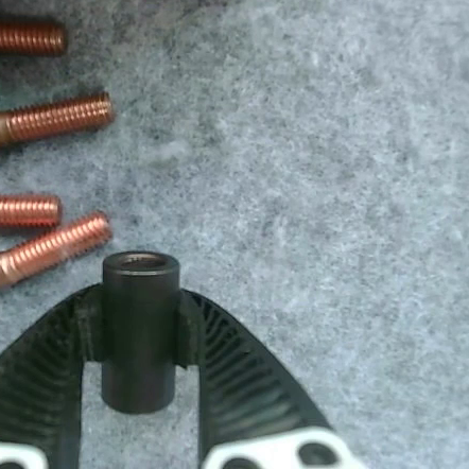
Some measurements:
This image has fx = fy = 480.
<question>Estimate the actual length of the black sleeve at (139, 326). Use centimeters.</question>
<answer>3.9 cm</answer>
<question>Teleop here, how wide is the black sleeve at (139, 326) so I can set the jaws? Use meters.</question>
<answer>0.017 m</answer>
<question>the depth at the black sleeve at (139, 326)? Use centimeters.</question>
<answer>11.2 cm</answer>
